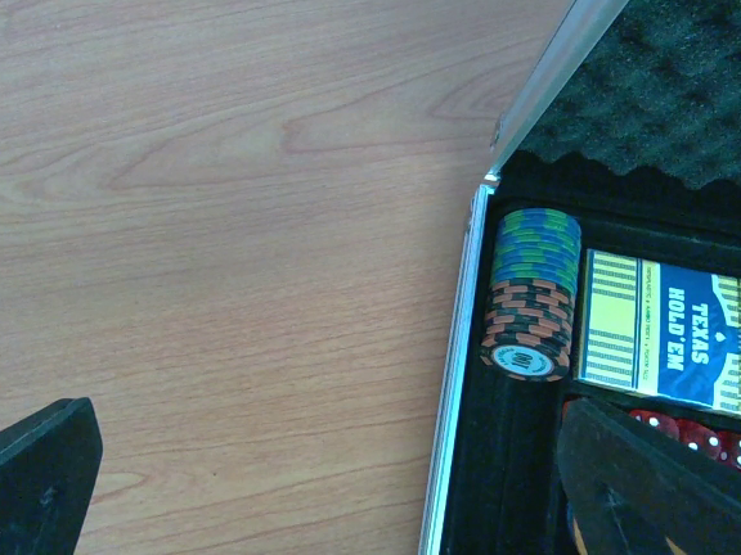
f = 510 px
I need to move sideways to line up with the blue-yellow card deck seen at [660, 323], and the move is 0.155 m to the right.
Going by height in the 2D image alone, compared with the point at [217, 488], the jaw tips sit higher.
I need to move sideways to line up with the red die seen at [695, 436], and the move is 0.164 m to the right.
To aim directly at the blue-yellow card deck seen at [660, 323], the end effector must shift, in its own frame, down.
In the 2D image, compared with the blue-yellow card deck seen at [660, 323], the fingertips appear lower.
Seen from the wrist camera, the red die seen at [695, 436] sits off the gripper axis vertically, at 0.098 m down.
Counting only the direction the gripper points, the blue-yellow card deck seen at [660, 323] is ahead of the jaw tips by 0.126 m.
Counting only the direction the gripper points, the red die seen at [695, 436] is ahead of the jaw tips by 0.096 m.
